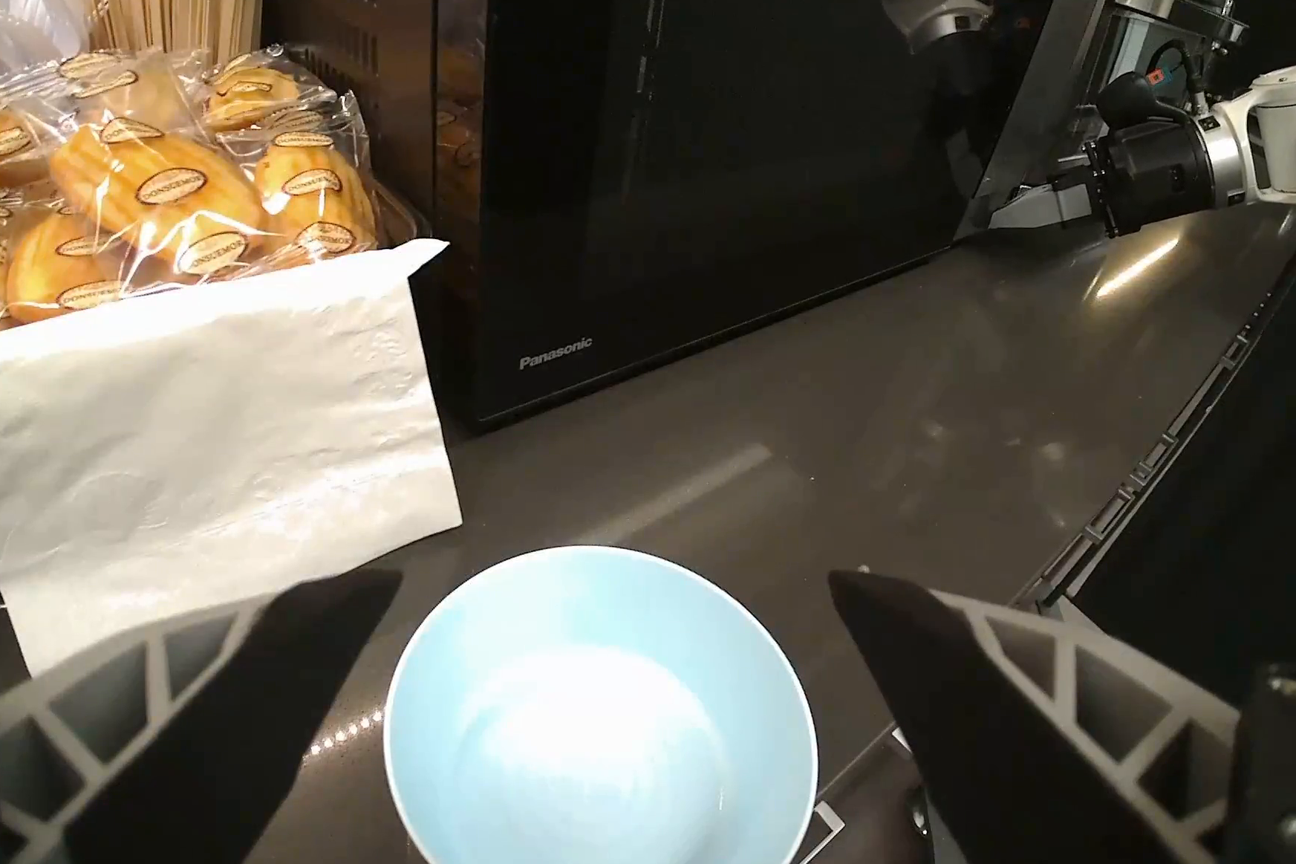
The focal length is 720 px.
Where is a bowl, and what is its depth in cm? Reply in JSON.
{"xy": [601, 749], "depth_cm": 22.9}
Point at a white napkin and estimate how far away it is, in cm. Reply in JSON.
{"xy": [163, 441], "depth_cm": 21.3}
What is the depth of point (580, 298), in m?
0.319
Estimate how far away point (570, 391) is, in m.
0.359
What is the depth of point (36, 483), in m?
0.194
